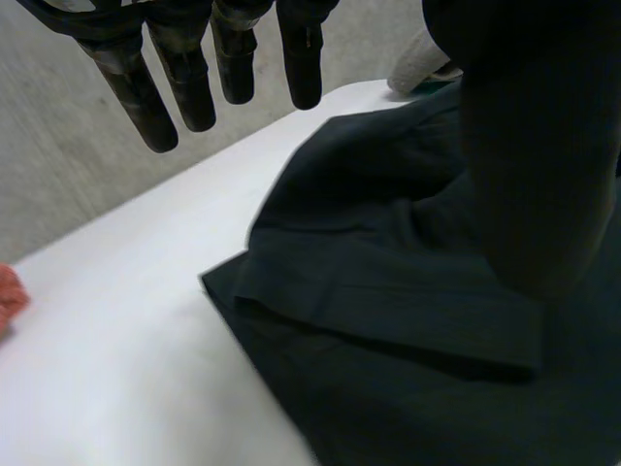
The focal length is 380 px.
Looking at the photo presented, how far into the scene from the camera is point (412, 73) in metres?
0.613

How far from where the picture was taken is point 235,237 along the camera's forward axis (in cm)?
39.2

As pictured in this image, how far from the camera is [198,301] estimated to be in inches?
12.20

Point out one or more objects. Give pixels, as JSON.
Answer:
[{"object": "garment", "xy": [388, 321]}]

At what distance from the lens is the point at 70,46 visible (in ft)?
1.725

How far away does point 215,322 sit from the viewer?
0.920 feet
